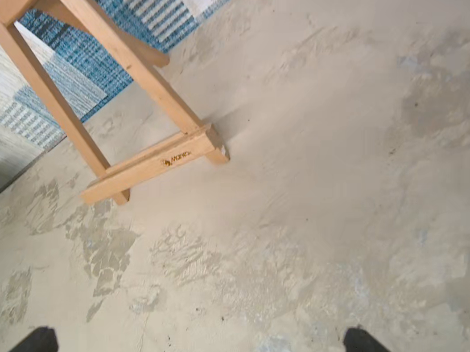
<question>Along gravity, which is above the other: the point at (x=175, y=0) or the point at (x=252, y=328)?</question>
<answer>The point at (x=175, y=0).</answer>
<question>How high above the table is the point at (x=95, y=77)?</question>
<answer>Approximately 3.0 cm.</answer>
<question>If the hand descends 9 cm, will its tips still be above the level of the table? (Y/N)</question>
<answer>Y.</answer>
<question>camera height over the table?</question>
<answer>Approximately 26.0 cm.</answer>
